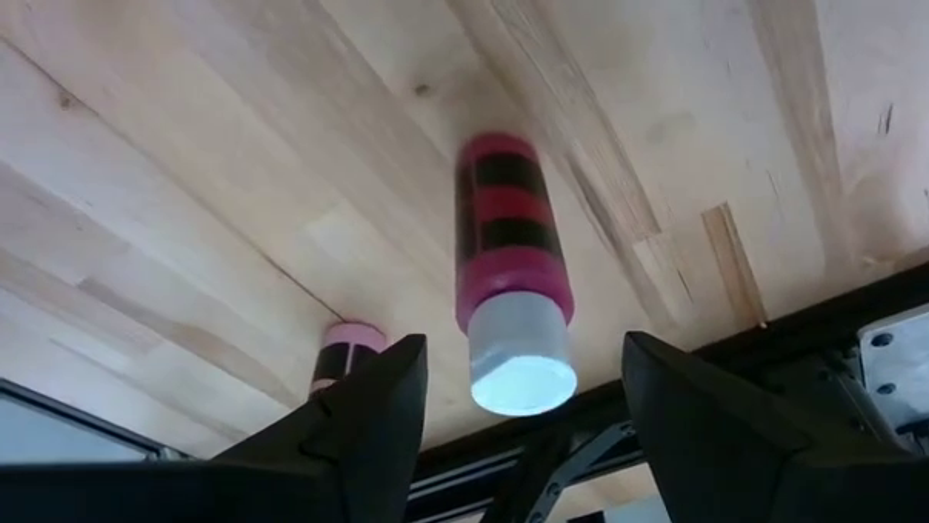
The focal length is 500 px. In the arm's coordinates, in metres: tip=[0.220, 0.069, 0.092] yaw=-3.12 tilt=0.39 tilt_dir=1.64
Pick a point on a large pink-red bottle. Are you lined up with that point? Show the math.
Large pink-red bottle: at (514, 306)
Going straight down, the gripper lands at: (527, 267)
Offset right in the picture ≈ -0.003 m
Offset up in the picture ≈ -0.005 m
Picture right, in the arm's axes = (cos(yaw), sin(yaw)) = (cos(-3.12), sin(-3.12)) = (-1.000, -0.022)
Picture up, in the arm's axes = (-sin(yaw), cos(yaw)) = (0.022, -1.000)
Move = offset right · picture right + offset up · picture up = -0.003 · (-1.000, -0.022) + (-0.005) · (0.022, -1.000) = (0.003, 0.005) m
Target = tip + move = (0.220, 0.069) + (0.003, 0.005) = (0.223, 0.074) m
Length of the move = √(0.003² + 0.005²) = 0.006 m
Lined up (within 0.02 m)? 0.006 < 0.02, so yes
